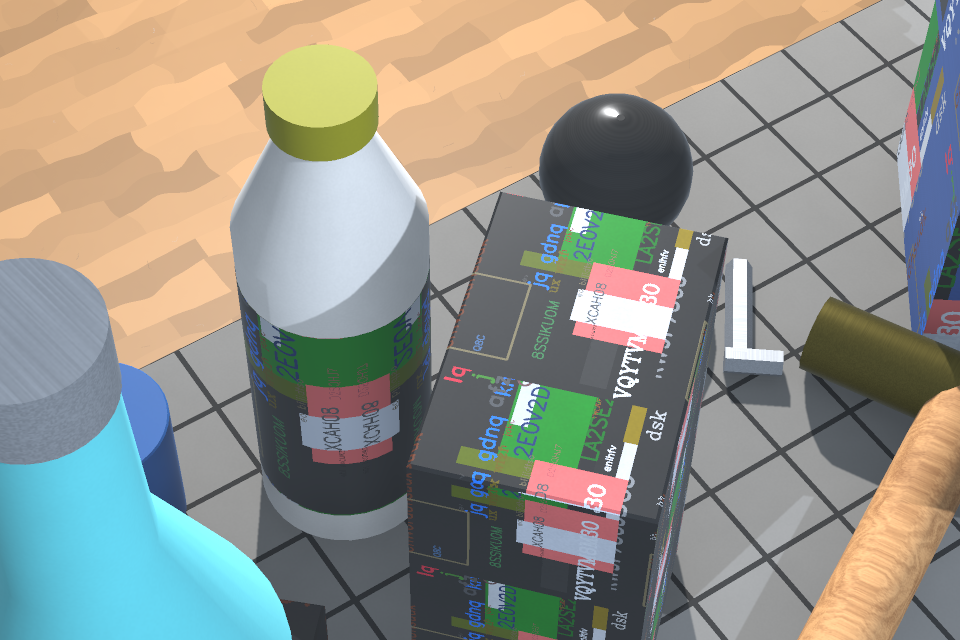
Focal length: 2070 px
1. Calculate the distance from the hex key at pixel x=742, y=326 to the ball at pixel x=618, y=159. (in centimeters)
7.2
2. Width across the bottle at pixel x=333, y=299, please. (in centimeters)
5.4
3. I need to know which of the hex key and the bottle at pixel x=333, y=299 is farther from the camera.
hex key
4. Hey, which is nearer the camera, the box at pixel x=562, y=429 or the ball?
box
